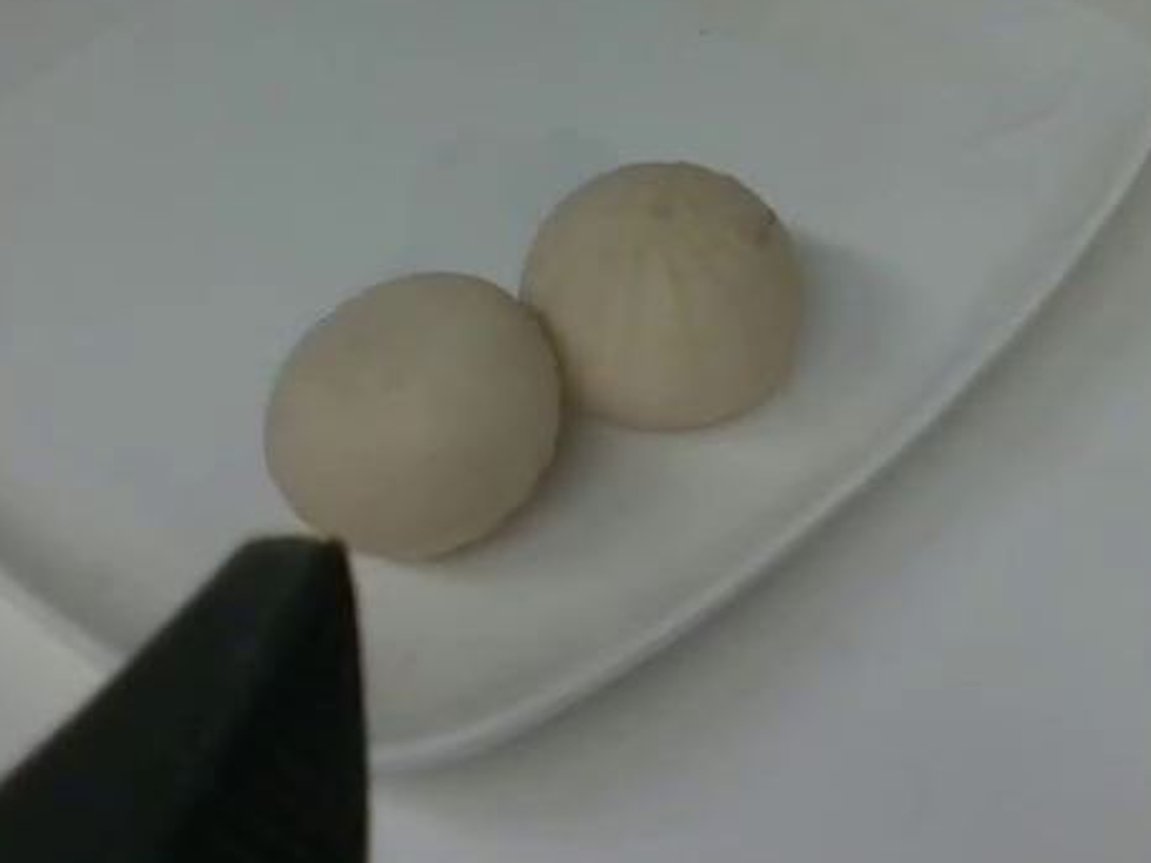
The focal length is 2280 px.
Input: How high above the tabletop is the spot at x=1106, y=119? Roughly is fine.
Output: 2 centimeters.
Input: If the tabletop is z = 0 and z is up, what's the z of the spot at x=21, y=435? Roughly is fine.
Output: 0 centimeters.
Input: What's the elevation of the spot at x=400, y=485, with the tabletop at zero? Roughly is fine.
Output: 3 centimeters.
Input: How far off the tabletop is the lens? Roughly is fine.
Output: 32 centimeters.
